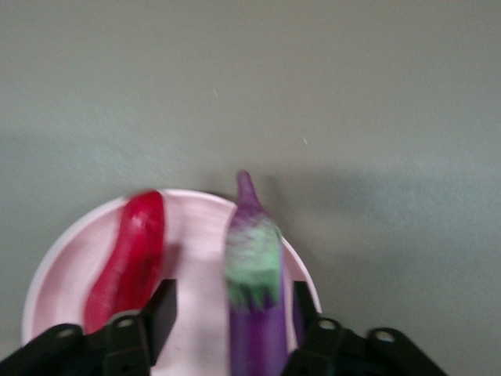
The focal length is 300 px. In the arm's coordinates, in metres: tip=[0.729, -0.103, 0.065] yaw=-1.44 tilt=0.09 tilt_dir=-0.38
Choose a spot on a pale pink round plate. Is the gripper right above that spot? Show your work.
Pale pink round plate: pixel (196, 251)
Spot straight below the gripper: (233, 306)
Offset right in the picture ≈ -0.028 m
Offset up in the picture ≈ 0.019 m
Picture right, in the arm's axes = (cos(yaw), sin(yaw)) = (cos(-1.44), sin(-1.44)) = (0.130, -0.991)
Picture up, in the arm's axes = (-sin(yaw), cos(yaw)) = (0.991, 0.130)
Move = offset right × picture right + offset up × picture up = -0.028 × (0.130, -0.991) + 0.019 × (0.991, 0.130) = (0.015, 0.030) m
Target = tip + move = (0.729, -0.103) + (0.015, 0.030) = (0.744, -0.073) m
Length of the move = √(0.015² + 0.030²) = 0.034 m
Lined up (within 0.02 m)? 0.034 ≥ 0.02, so no
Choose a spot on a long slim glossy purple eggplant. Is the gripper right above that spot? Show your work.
Long slim glossy purple eggplant: pixel (252, 291)
Spot straight below the gripper: (233, 306)
Offset right in the picture ≈ 0.010 m
Offset up in the picture ≈ 0.016 m
Picture right, in the arm's axes = (cos(yaw), sin(yaw)) = (cos(-1.44), sin(-1.44)) = (0.130, -0.991)
Picture up, in the arm's axes = (-sin(yaw), cos(yaw)) = (0.991, 0.130)
Move = offset right × picture right + offset up × picture up = 0.010 × (0.130, -0.991) + 0.016 × (0.991, 0.130) = (0.017, -0.008) m
Target = tip + move = (0.729, -0.103) + (0.017, -0.008) = (0.746, -0.111) m
Length of the move = √(0.017² + (-0.008)²) = 0.019 m
Lined up (within 0.02 m)? 0.019 < 0.02, so yes
